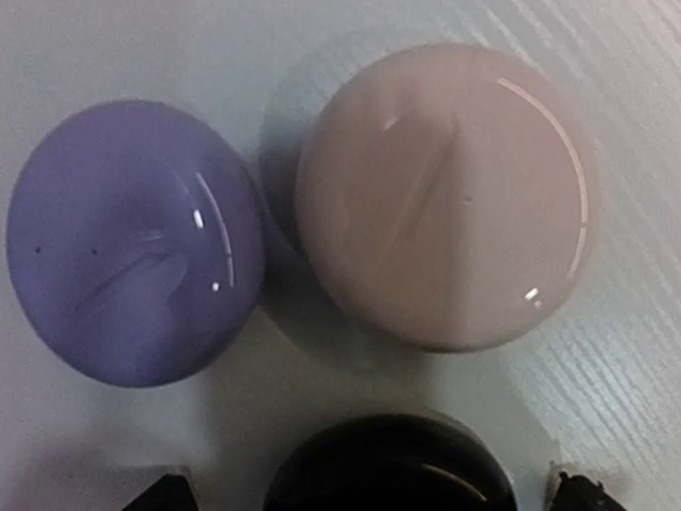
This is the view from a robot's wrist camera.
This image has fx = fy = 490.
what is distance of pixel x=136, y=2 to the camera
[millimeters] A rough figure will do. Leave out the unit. 84
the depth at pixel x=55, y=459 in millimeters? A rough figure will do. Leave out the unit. 99
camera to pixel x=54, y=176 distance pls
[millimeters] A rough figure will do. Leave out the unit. 72
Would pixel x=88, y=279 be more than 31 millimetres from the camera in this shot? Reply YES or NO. YES
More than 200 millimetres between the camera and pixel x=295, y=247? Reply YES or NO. NO
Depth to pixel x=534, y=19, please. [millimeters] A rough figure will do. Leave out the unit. 80
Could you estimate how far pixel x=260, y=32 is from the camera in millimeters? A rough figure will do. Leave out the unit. 83
